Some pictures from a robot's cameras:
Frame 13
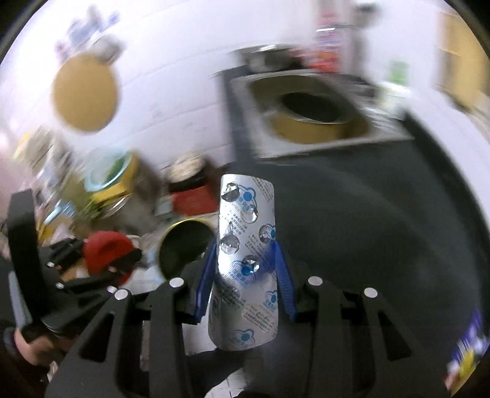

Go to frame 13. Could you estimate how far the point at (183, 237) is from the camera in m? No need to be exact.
about 0.69m
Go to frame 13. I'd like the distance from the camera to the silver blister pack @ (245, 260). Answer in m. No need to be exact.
about 0.11m
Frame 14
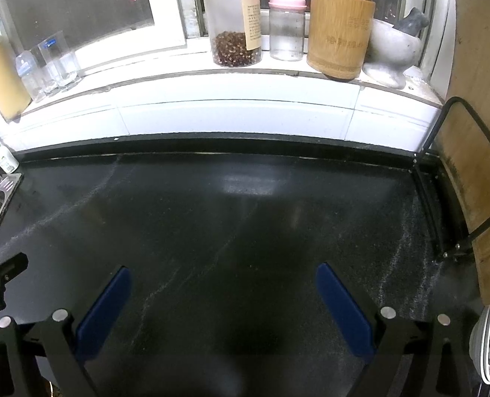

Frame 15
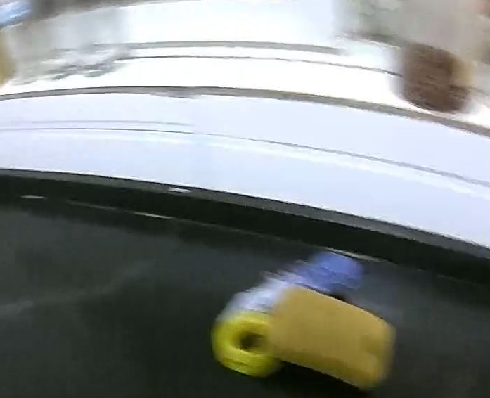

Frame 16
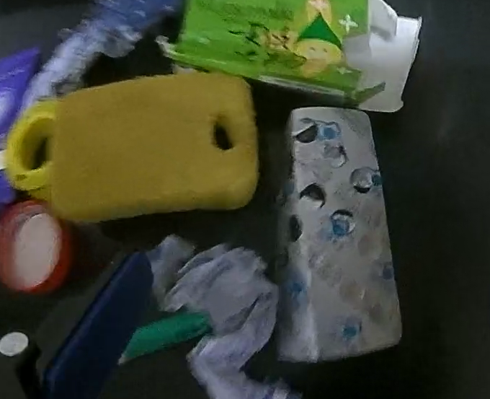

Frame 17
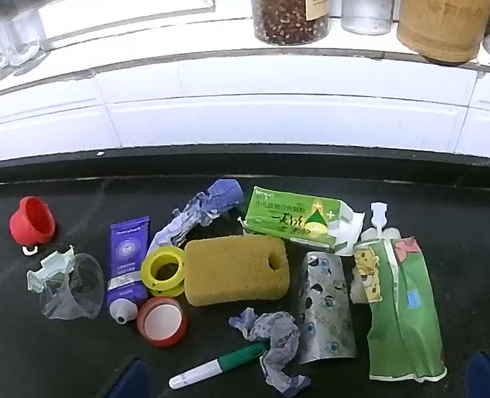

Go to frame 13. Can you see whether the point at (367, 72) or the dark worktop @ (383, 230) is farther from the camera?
the point at (367, 72)
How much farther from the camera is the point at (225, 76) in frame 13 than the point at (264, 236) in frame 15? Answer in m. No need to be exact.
0.18m
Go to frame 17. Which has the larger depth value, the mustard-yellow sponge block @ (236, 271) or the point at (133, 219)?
the point at (133, 219)
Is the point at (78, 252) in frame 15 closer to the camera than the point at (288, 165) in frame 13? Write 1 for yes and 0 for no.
0
